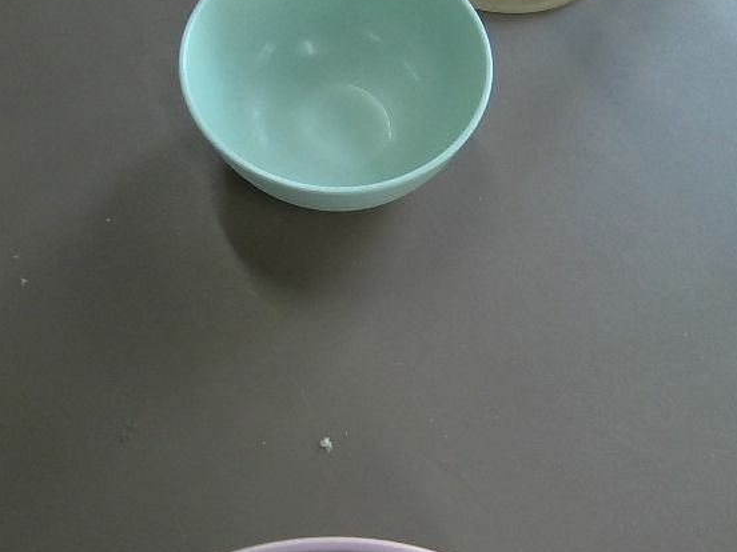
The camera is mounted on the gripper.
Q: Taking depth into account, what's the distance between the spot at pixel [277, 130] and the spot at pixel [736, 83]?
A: 25.5 centimetres
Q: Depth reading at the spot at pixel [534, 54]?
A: 34.4 centimetres
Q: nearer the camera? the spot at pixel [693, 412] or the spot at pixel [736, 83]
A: the spot at pixel [693, 412]
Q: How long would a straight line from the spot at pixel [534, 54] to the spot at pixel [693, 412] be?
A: 20.3 centimetres
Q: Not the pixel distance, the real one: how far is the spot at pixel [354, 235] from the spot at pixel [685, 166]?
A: 17.8 centimetres
